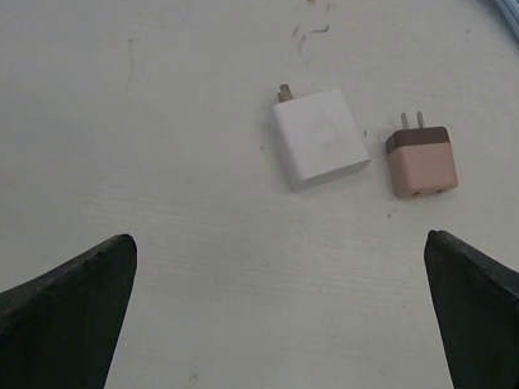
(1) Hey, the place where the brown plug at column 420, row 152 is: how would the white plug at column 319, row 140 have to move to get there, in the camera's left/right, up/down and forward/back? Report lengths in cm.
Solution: right 7.0cm; down 0.8cm; forward 1.5cm
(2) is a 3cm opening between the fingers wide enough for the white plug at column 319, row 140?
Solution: no
